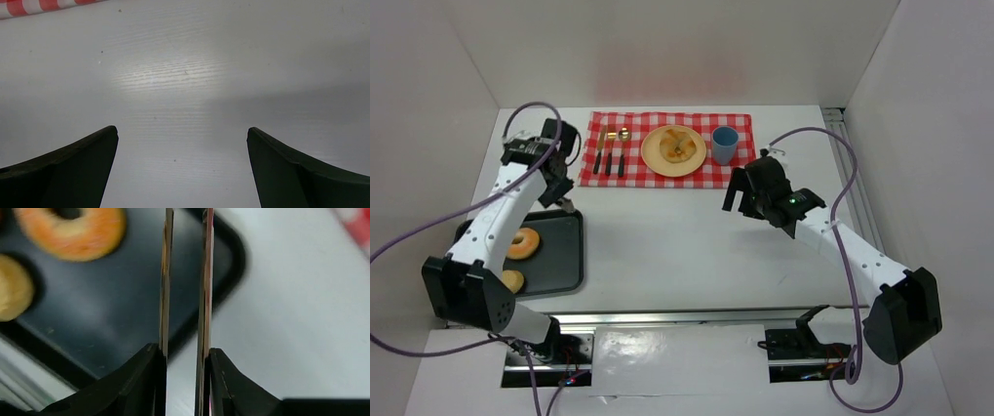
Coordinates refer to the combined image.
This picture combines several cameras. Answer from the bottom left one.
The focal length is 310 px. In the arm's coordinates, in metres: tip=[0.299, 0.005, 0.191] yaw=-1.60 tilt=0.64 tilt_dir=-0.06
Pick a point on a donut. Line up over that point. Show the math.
Donut: at (70, 210)
Where the gripper would land: (186, 293)
Error right in the image ~ -0.112 m
Error up in the image ~ 0.082 m
Image right, in the arm's axes = (cos(yaw), sin(yaw)) = (cos(-1.60), sin(-1.60)) = (-0.029, -1.000)
Image up, in the arm's axes = (-sin(yaw), cos(yaw)) = (1.000, -0.029)
Move = error right * image right + error up * image up = -0.112 * (-0.029, -1.000) + 0.082 * (1.000, -0.029) = (0.085, 0.110) m
Goal = tip + move = (0.299, 0.005) + (0.085, 0.110) = (0.384, 0.115) m
Length of the move = sqrt(0.085**2 + 0.110**2) = 0.139 m
Lined up already (within 0.02 m)? 0.139 >= 0.02, so no
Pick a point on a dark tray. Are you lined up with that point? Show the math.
Dark tray: at (126, 308)
Where the gripper would land: (186, 293)
Error right in the image ~ -0.066 m
Error up in the image ~ -0.017 m
Image right, in the arm's axes = (cos(yaw), sin(yaw)) = (cos(-1.60), sin(-1.60)) = (-0.029, -1.000)
Image up, in the arm's axes = (-sin(yaw), cos(yaw)) = (1.000, -0.029)
Move = error right * image right + error up * image up = -0.066 * (-0.029, -1.000) + (-0.017) * (1.000, -0.029) = (-0.015, 0.066) m
Goal = tip + move = (0.299, 0.005) + (-0.015, 0.066) = (0.284, 0.071) m
Length of the move = sqrt((-0.015)**2 + 0.066**2) = 0.068 m
Lined up (within 0.02 m)? 0.068 >= 0.02, so no
